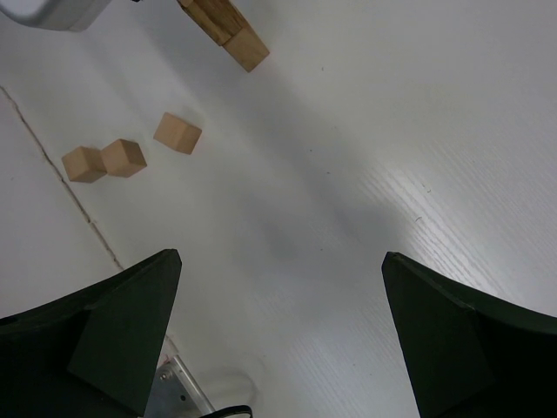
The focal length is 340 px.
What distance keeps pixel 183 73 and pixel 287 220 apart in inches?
7.73

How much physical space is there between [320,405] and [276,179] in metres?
0.224

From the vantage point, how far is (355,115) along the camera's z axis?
0.321 m

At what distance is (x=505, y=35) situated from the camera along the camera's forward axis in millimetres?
287

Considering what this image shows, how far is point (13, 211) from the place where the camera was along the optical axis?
0.427 meters

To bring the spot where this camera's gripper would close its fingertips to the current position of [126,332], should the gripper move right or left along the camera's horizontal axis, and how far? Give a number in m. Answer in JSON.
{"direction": "left", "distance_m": 0.045}

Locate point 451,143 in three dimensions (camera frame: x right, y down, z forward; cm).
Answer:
(14.6, -6.1, 29.9)

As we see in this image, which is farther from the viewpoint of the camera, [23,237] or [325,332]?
[23,237]

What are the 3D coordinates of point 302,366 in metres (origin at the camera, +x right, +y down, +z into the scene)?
(0.017, 0.150, 0.335)

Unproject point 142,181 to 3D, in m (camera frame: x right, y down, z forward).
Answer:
(-0.160, -0.035, 0.382)

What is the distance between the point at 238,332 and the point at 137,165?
207mm

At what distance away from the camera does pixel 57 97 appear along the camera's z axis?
0.414m

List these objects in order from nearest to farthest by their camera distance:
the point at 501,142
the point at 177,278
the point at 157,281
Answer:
the point at 157,281
the point at 177,278
the point at 501,142

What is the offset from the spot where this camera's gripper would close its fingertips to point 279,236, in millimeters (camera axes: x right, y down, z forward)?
(-2, 1, 192)

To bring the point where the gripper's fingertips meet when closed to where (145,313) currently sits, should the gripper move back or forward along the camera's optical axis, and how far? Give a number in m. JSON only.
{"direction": "back", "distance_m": 0.034}

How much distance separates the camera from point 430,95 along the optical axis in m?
0.303

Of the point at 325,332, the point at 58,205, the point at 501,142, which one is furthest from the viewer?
the point at 58,205

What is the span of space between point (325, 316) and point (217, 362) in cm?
12.8

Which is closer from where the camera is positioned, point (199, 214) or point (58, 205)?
point (199, 214)

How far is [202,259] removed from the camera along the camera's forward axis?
14.29 inches

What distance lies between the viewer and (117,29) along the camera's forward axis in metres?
0.390

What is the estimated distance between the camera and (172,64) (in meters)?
0.371

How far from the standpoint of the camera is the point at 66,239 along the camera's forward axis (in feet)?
1.332

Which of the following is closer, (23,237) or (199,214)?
(199,214)

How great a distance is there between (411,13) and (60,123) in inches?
16.06

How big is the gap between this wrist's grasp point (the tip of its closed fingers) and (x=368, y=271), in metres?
0.190

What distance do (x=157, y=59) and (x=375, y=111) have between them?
0.244 m
